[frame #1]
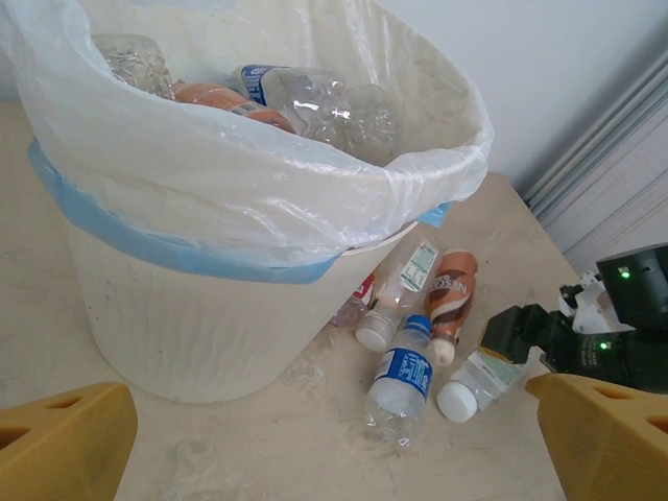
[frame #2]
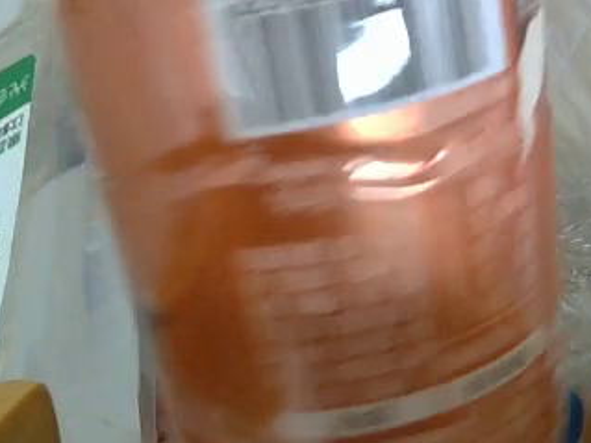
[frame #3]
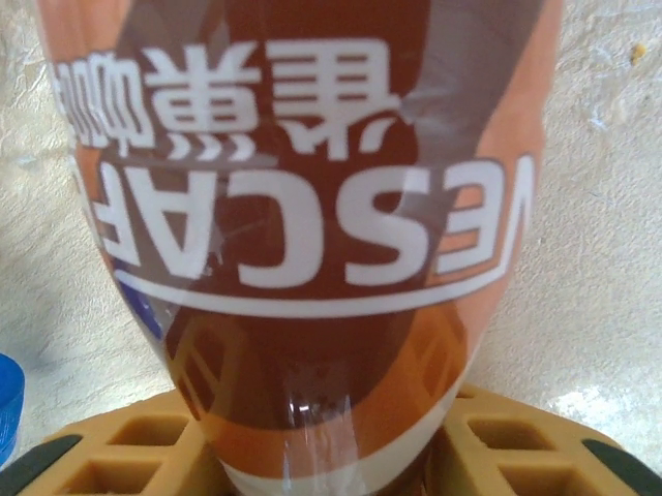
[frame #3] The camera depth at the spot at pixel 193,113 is 46 mm.
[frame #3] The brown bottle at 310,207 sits 46 mm from the camera.
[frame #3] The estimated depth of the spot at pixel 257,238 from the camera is 47 mm.
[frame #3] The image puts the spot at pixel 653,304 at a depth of 82 mm.
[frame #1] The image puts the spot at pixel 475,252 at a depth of 678 mm.
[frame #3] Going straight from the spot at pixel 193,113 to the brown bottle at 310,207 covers 17 mm.
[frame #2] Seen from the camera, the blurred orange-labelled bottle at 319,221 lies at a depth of 78 mm.
